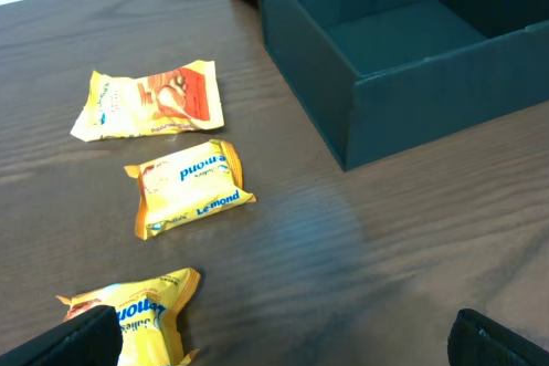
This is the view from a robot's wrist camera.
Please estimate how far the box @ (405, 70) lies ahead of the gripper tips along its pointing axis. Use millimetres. The box @ (405, 70): 144 millimetres.
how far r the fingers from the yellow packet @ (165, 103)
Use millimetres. Distance is 233 millimetres.
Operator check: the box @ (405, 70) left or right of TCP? For the box @ (405, 70), it's right.
